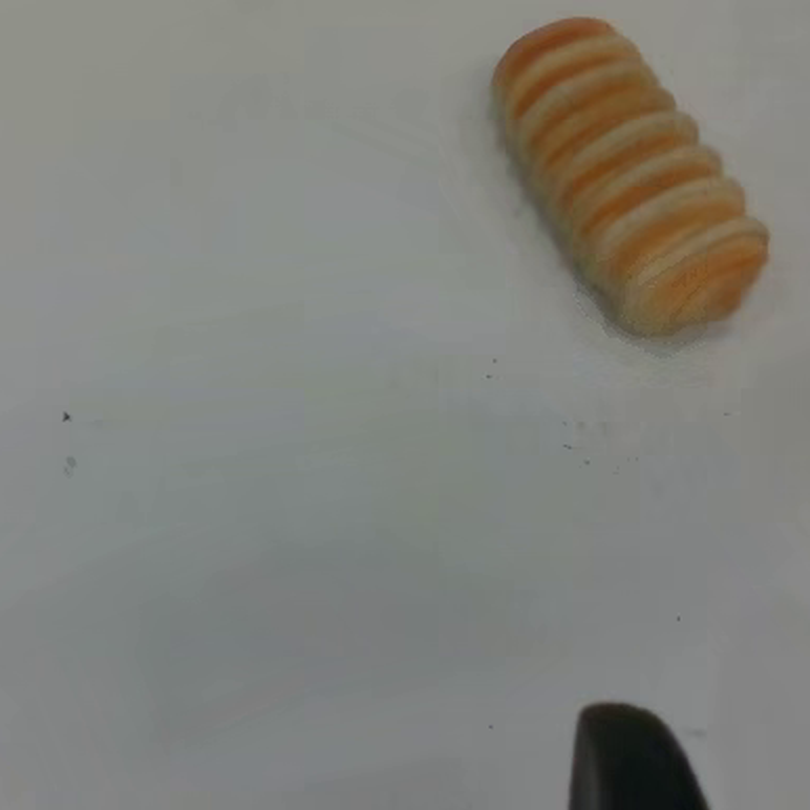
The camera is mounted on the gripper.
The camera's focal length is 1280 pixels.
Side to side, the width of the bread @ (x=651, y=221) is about 2.5 inches.
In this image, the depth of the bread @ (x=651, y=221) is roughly 18.7 inches.
